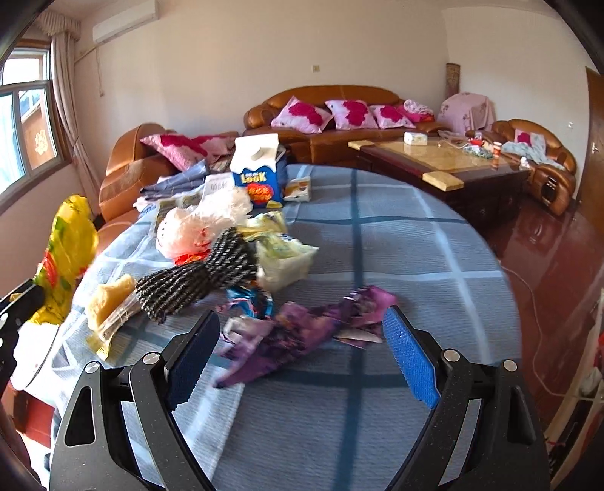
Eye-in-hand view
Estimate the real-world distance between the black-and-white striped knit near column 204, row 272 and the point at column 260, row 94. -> approximately 270.8 cm
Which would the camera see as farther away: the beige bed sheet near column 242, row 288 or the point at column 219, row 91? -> This image doesn't seem to have a beige bed sheet in it.
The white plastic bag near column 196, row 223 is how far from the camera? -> approximately 22.3 cm
